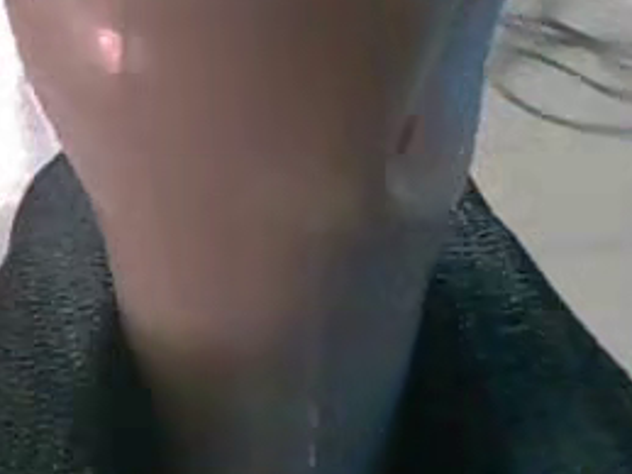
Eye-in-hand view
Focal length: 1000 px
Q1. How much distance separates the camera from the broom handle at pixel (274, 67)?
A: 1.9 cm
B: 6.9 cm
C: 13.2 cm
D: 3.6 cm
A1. B

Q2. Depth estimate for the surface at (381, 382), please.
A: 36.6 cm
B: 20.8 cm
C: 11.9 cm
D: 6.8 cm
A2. D

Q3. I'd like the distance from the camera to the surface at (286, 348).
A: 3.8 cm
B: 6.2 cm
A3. B

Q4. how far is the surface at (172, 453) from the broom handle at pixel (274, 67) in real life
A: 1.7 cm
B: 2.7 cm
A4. B

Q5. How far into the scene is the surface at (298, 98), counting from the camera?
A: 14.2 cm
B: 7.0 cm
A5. B

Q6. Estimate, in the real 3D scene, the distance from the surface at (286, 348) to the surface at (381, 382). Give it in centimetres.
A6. 0.9 cm

